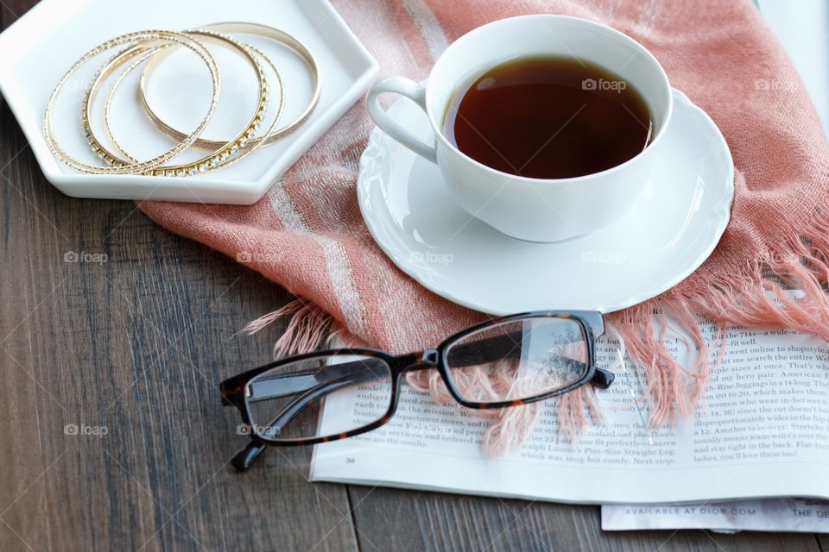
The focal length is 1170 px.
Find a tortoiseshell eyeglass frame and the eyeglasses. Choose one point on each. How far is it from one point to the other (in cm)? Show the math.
Tortoiseshell eyeglass frame: pixel (399, 369), depth: about 41.1 cm
Eyeglasses: pixel (378, 379), depth: about 42.2 cm
Difference in the image plane: about 0.9 cm
Depth difference = 42.2 - 41.1 = 1.1 cm
Straight-line distance = sqrt(difference in the image plane^2 + depth difference^2) = sqrt(0.9^2 + 1.1^2) = 1.4 cm
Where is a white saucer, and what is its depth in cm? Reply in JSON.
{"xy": [549, 266], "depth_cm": 43.1}
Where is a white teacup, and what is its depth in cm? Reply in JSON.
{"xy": [515, 191], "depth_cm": 40.3}
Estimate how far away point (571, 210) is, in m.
0.409
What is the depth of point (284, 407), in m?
0.417
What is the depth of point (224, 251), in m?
0.449
